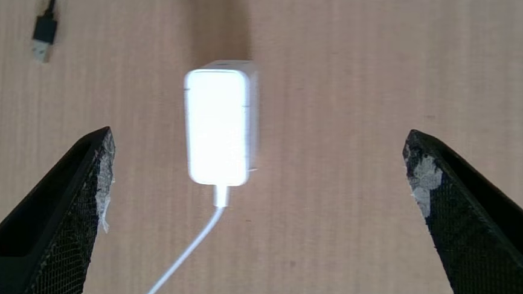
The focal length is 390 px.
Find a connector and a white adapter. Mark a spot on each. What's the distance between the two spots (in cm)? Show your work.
Connector: at (45, 29), depth ~ 27.2 cm
White adapter: at (219, 84), depth ~ 18.2 cm
Gap in the image plane ~ 13.5 cm
Depth gap = 27.2 - 18.2 = 9.0 cm
Straight-line distance = sqrt(gap in the image plane**2 + depth gap**2) = sqrt(13.5**2 + 9.0**2) = 16.2 cm
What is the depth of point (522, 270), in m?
0.07
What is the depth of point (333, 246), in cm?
22.8
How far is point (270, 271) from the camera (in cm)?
23.4
